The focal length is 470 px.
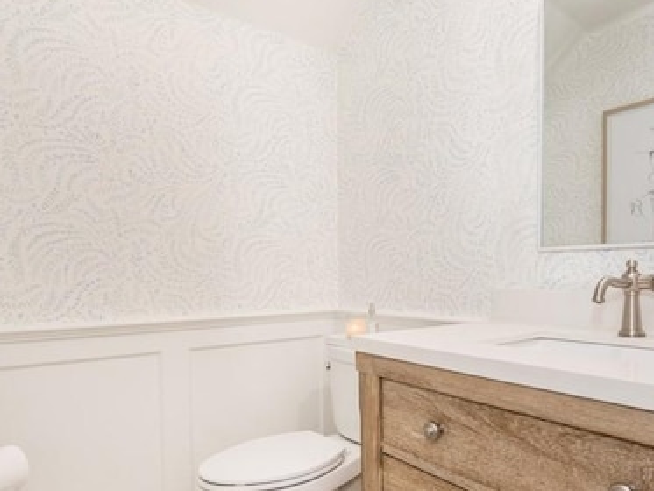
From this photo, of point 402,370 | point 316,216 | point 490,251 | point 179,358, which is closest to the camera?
point 402,370

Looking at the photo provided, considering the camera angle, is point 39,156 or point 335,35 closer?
point 39,156

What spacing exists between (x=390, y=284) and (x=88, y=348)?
41.2 inches

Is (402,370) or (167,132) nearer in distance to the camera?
(402,370)

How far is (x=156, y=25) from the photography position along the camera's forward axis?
1779 mm

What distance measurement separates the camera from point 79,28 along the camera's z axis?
1662 millimetres

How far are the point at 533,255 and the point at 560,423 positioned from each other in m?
0.77

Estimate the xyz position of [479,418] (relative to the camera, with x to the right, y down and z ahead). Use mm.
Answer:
(267, 301, 776)

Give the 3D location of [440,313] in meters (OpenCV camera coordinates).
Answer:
(0.40, 0.24, 1.59)

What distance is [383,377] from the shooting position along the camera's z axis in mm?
985

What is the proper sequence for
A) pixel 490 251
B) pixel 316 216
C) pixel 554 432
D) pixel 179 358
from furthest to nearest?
pixel 316 216
pixel 179 358
pixel 490 251
pixel 554 432

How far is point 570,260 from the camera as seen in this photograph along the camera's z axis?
1238 millimetres

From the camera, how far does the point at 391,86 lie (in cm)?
184

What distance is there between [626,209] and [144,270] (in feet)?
4.95

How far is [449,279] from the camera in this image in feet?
5.14

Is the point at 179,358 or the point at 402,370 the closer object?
the point at 402,370

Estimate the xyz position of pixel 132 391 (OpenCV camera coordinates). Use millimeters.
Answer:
(-651, 505, 1665)

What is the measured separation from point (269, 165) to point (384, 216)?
514mm

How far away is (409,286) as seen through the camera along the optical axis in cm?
172

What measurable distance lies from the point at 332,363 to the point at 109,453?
784mm

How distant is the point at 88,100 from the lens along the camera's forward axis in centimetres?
166

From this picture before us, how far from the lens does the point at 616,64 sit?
1190 millimetres

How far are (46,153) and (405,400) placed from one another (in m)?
1.34
